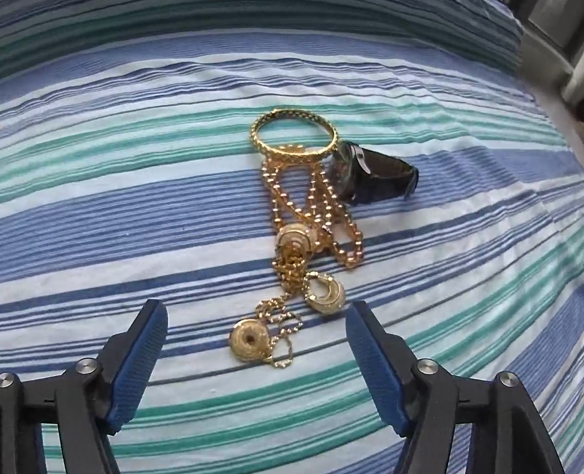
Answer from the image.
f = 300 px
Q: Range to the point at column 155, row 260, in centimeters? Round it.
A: 16 centimeters
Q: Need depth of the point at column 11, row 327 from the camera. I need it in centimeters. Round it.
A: 12 centimeters
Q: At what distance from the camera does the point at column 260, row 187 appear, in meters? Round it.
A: 0.20 meters
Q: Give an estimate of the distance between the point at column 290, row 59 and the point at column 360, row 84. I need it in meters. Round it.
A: 0.08 meters
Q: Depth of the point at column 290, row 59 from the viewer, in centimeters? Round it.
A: 28 centimeters
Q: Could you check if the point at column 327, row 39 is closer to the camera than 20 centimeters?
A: no
